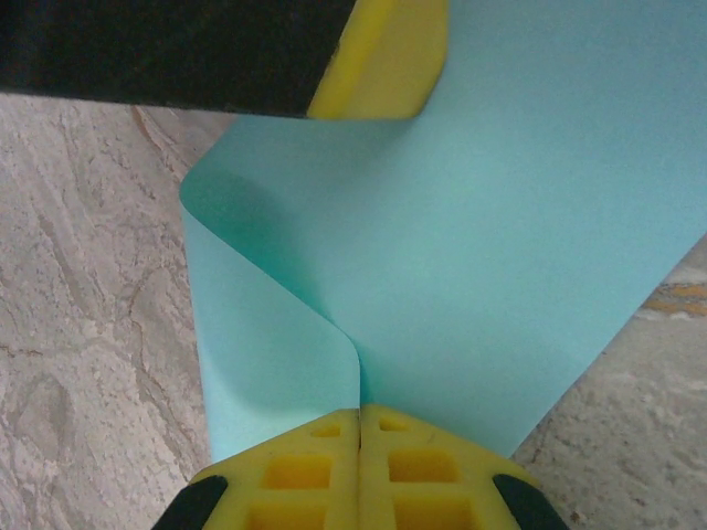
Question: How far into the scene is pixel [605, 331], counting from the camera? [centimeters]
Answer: 7.6

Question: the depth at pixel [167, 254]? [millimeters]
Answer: 125

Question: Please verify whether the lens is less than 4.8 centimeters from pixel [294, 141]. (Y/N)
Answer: N.

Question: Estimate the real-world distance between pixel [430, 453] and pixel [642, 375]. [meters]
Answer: 0.039

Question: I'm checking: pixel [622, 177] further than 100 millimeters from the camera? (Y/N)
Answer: N.

